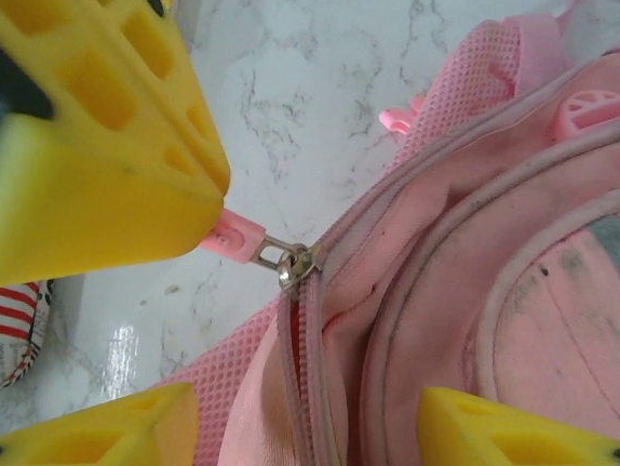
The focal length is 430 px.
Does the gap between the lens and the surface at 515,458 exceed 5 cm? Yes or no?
yes

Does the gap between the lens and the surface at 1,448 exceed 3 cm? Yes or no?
yes

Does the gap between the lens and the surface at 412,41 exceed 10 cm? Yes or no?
yes

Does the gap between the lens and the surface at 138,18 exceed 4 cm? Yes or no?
yes

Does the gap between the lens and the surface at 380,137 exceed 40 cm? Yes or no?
no

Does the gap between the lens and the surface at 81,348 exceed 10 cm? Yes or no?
yes

